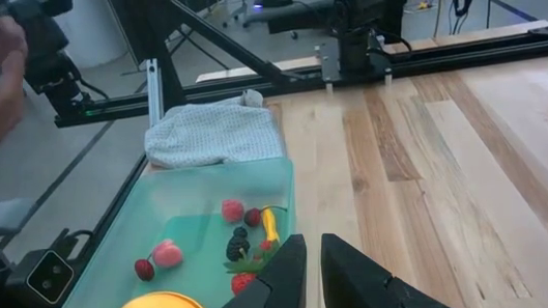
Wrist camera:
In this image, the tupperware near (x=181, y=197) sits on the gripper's left.
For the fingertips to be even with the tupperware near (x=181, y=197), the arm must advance 0.296 m.
